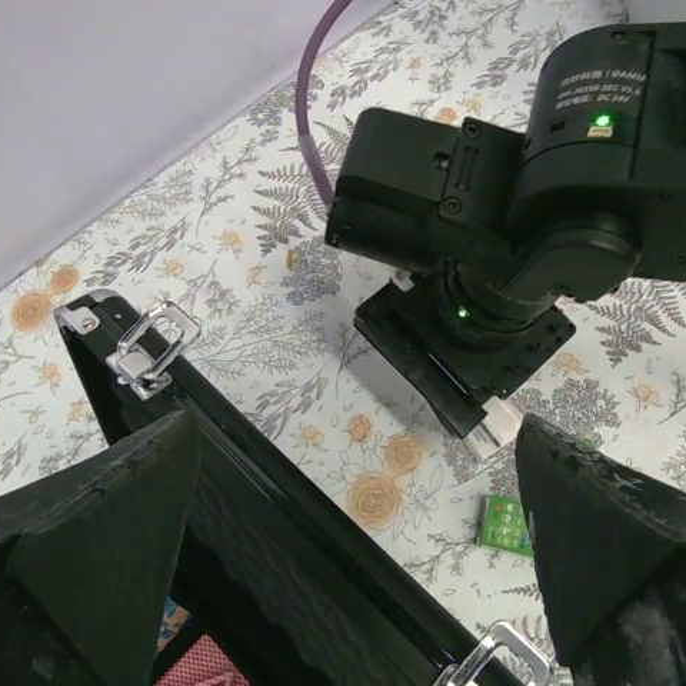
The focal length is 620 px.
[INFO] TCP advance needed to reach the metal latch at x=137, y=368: 7.7 centimeters
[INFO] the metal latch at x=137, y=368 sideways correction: left 9.1 centimeters
